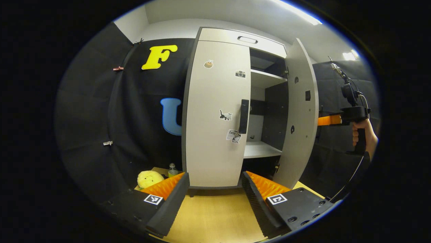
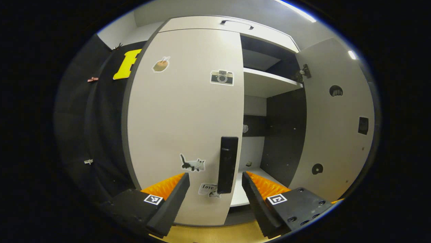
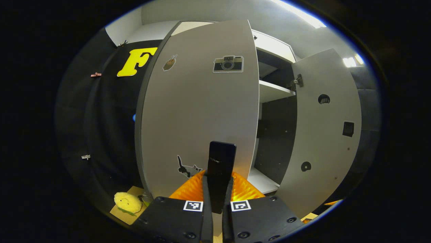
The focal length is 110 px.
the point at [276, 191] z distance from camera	13.4 inches
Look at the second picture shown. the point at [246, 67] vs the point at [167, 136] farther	The point at [246, 67]
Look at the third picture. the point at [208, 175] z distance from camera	4.6 inches
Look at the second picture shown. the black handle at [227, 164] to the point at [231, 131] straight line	2.9 inches
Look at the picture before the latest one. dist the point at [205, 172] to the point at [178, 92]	7.9 inches
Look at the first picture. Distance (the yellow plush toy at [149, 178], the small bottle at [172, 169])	6.5 inches
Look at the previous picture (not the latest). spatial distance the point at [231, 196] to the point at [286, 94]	17.6 inches
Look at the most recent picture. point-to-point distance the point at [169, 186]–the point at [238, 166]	6.8 inches
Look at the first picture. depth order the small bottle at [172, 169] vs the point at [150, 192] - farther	The small bottle at [172, 169]
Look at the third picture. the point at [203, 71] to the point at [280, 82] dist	16.5 inches
